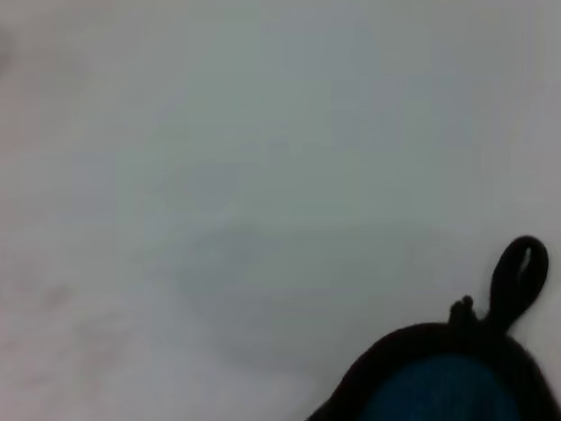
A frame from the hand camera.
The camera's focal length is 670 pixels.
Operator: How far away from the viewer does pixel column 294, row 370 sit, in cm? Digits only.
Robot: 23.5
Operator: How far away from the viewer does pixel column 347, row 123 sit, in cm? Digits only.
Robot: 29.9
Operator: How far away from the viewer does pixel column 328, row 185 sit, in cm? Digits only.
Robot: 28.0
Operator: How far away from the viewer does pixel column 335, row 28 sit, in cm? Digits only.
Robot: 33.6
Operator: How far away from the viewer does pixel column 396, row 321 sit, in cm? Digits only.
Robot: 24.1
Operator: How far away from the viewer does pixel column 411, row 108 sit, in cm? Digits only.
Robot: 30.0
